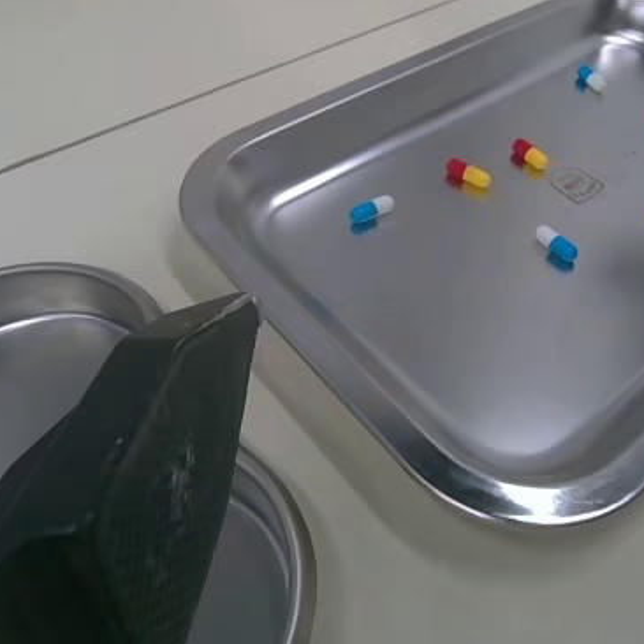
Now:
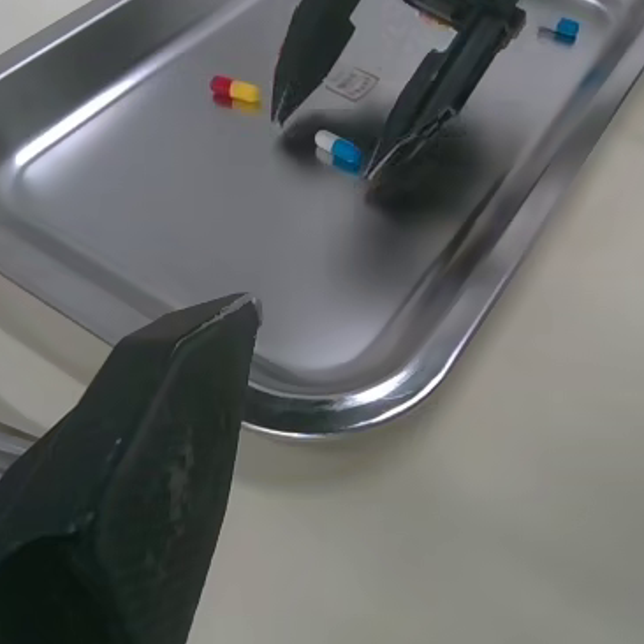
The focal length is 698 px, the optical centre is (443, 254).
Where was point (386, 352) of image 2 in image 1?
[578, 453]
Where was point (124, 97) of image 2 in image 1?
[369, 164]
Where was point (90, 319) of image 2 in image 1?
[315, 358]
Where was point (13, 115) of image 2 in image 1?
[278, 163]
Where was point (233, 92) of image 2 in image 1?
[465, 175]
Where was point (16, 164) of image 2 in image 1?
[272, 205]
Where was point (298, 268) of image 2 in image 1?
[503, 350]
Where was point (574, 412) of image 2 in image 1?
out of view
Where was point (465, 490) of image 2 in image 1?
out of view
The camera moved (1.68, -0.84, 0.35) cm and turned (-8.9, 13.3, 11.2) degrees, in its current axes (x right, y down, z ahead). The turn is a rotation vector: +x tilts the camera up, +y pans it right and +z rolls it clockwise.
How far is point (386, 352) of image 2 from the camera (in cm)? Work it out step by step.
Match in image 1: (578, 453)
Lens distortion: small
With the camera's turn undone = (578, 453) rotated by (8.9, -13.3, -11.2) degrees = (437, 324)
Disparity in x = 437 - 386 = 51 px
Pixels from centre = 437 - 443 = -6 px
Depth = (focal length · move right - pixels from centre · move ahead) / disparity = (698 · 1.68 - (-6) · 0.35) / 51 = (1172.64 - (-2.1)) / 51 = 1174.74 / 51 = 23.0 cm
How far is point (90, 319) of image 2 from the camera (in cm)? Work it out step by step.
Match in image 1: (315, 358)
Lens distortion: small
With the camera's turn undone = (315, 358) rotated by (8.9, -13.3, -11.2) degrees = (155, 293)
Disparity in x = 155 - 90 = 65 px
Pixels from centre = 155 - 443 = -288 px
Depth = (focal length · move right - pixels from centre · move ahead) / disparity = (698 · 1.68 - (-288) · 0.35) / 65 = (1172.64 - (-100.8)) / 65 = 1273.44 / 65 = 19.6 cm
